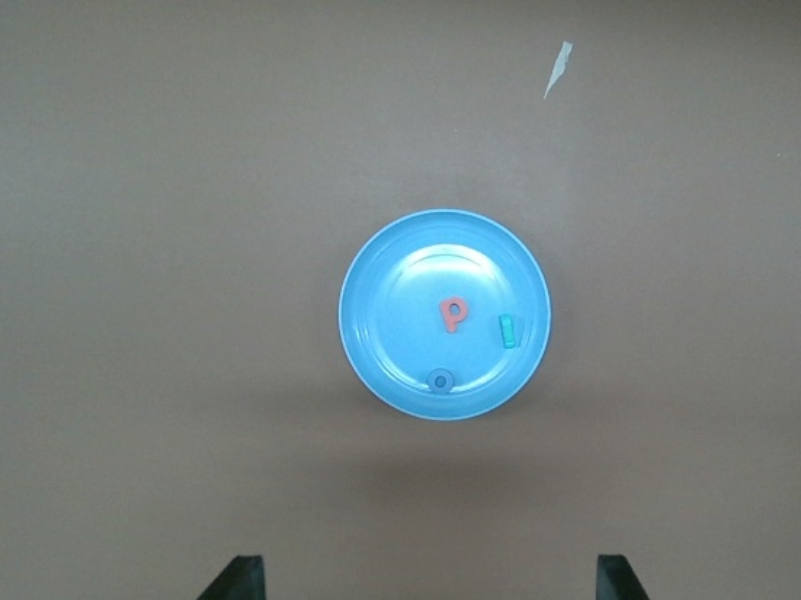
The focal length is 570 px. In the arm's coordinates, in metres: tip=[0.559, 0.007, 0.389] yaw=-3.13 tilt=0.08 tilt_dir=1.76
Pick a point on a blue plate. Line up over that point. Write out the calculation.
Blue plate: pixel (445, 304)
Where the gripper would land: (451, 352)
Gap right in the picture ≈ -0.004 m
Gap up in the picture ≈ 0.046 m
Picture right, in the arm's axes = (cos(yaw), sin(yaw)) = (cos(-3.13), sin(-3.13)) = (-1.000, -0.012)
Picture up, in the arm's axes = (-sin(yaw), cos(yaw)) = (0.012, -1.000)
Move = gap right · picture right + gap up · picture up = -0.004 · (-1.000, -0.012) + 0.046 · (0.012, -1.000) = (0.005, -0.046) m
Goal = tip + move = (0.559, 0.007) + (0.005, -0.046) = (0.564, -0.039) m
Distance to move = √(0.005² + (-0.046)²) = 0.046 m
Lined up before the move (within 0.02 m)? 0.046 ≥ 0.02, so no
